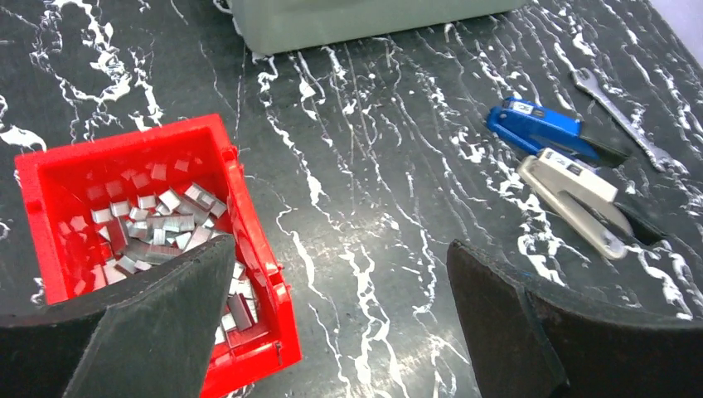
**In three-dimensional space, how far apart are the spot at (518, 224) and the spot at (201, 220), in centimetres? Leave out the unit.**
32.0

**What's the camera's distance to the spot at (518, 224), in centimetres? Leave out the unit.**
38.6

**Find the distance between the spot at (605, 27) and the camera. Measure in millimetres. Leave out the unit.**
563

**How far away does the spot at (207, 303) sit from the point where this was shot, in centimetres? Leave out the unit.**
12.2

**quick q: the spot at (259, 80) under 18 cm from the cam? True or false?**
false

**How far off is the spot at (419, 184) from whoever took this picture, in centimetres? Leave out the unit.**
36.9

